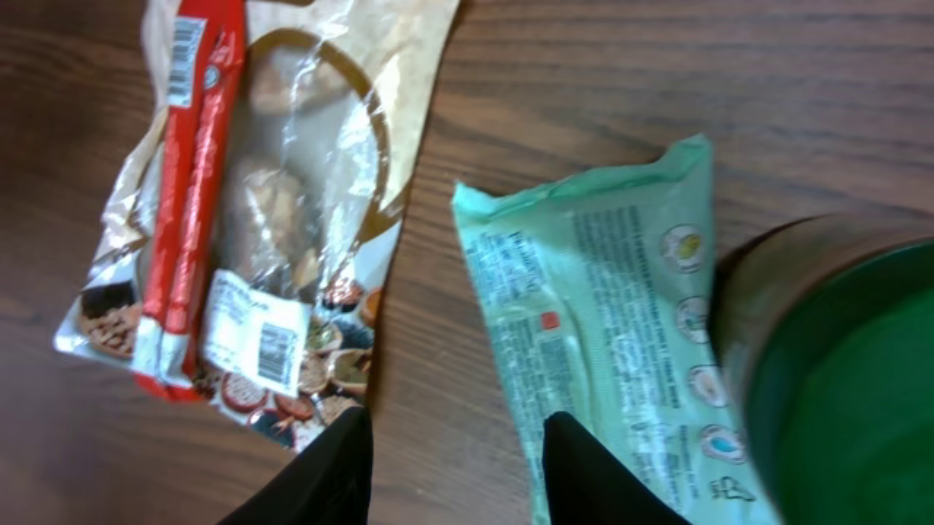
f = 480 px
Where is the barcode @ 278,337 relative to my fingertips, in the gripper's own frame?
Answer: left by 0.071 m / down by 0.030 m / forward by 0.079 m
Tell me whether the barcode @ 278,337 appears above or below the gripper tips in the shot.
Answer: above
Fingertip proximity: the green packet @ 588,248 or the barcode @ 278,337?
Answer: the green packet
